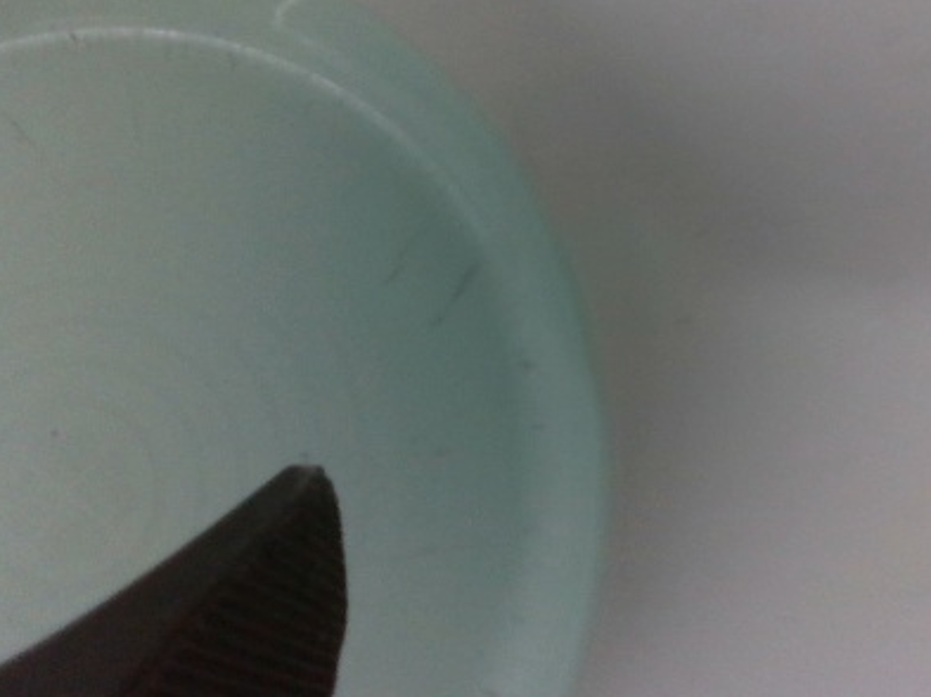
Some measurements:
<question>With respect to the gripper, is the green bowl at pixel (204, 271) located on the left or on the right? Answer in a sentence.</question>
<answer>The answer is left.</answer>
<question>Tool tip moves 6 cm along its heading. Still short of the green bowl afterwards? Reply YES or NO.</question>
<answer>YES</answer>
